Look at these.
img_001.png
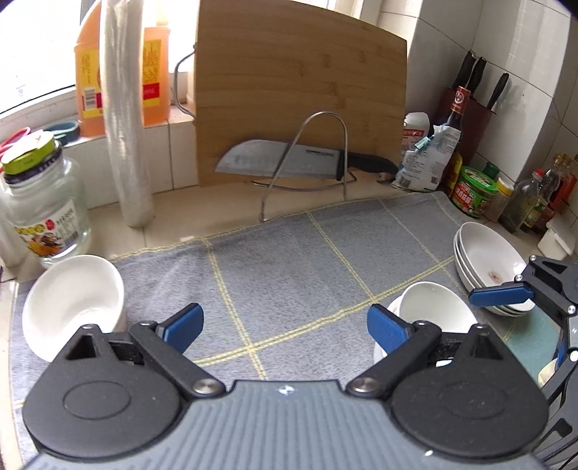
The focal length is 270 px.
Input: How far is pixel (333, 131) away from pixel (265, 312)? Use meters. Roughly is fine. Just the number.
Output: 0.26
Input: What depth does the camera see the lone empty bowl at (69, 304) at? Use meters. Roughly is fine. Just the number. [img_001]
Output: 0.20
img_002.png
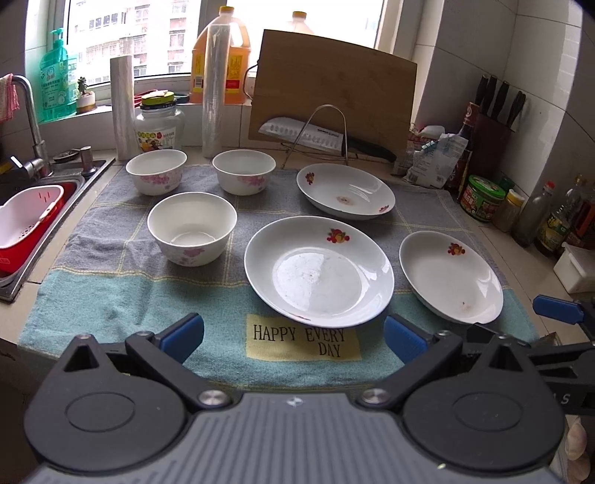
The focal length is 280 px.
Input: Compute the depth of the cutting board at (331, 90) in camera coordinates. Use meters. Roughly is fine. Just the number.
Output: 0.51
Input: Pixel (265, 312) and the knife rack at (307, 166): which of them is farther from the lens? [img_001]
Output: knife rack at (307, 166)
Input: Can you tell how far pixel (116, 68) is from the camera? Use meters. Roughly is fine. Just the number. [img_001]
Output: 0.18
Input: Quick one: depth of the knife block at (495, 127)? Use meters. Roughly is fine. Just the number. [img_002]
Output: 0.51
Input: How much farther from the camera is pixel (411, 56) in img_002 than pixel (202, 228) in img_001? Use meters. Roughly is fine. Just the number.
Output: 0.24
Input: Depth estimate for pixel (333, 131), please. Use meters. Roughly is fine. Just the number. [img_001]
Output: 0.35
